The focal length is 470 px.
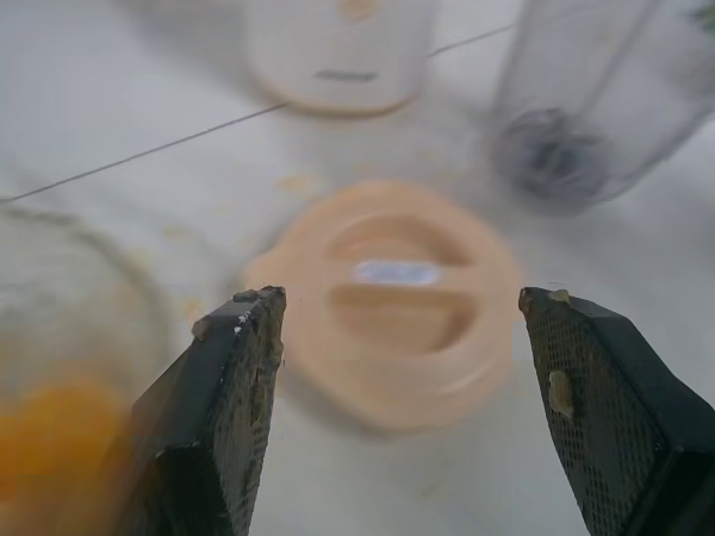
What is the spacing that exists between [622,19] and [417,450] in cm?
19.8

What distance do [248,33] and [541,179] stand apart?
0.692 feet

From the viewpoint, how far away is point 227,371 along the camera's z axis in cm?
6.6

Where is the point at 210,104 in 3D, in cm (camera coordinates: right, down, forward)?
(-9.9, -11.0, 31.3)

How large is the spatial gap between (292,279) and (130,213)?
10.3 cm

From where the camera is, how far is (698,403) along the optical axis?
0.199ft

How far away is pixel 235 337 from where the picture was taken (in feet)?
0.238

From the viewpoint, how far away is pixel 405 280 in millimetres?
219

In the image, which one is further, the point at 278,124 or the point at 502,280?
the point at 278,124

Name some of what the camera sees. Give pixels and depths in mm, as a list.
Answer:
- lid (390,306): 218 mm

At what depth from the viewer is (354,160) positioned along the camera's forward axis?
0.302 m

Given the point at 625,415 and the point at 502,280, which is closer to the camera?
the point at 625,415

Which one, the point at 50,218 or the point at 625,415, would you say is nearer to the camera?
the point at 625,415

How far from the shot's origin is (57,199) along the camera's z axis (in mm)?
246

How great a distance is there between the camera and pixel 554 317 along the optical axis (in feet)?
0.286

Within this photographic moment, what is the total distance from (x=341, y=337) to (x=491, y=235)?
110mm

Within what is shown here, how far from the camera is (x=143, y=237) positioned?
24.0 centimetres

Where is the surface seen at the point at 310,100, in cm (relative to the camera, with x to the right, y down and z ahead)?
(-3.1, -11.1, 31.0)
